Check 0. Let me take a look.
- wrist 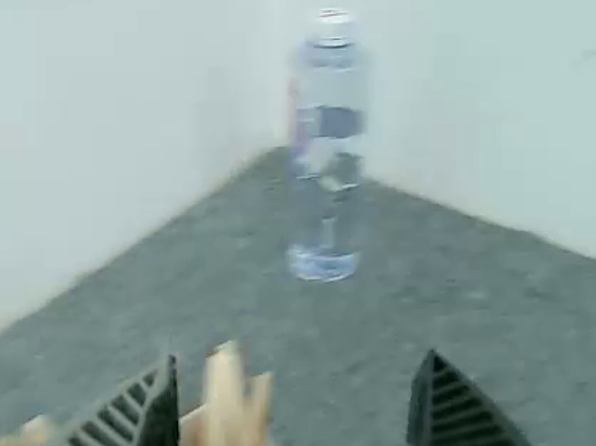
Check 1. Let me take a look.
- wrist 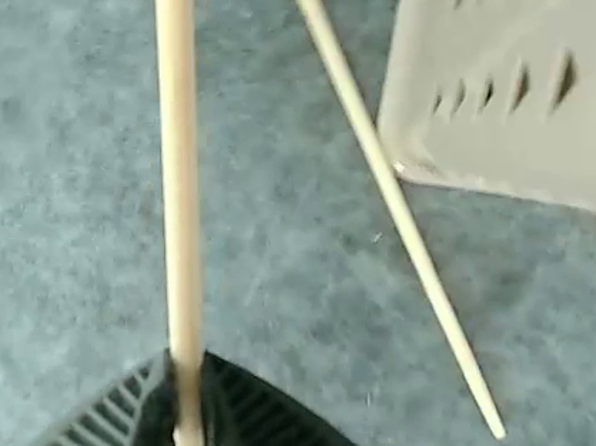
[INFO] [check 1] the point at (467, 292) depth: 24.0 cm
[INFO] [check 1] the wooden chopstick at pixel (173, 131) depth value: 11.2 cm
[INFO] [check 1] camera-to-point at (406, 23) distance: 22.0 cm
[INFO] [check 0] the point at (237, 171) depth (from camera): 74.3 cm
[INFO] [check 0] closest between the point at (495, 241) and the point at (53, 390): The point at (53, 390)
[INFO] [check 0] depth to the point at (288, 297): 57.0 cm
